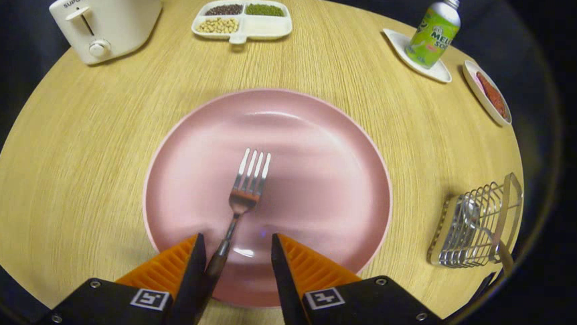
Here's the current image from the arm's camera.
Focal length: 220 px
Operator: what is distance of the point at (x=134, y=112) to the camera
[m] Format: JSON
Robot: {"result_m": 0.203}
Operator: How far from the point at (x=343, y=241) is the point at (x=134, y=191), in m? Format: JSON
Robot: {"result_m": 0.203}
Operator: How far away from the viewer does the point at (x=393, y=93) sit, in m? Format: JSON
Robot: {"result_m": 0.276}
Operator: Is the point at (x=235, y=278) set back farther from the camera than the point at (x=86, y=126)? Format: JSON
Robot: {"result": false}
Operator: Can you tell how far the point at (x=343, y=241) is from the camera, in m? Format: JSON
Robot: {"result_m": 0.181}
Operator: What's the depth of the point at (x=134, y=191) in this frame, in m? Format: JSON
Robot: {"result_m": 0.172}
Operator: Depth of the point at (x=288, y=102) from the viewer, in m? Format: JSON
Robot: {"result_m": 0.212}
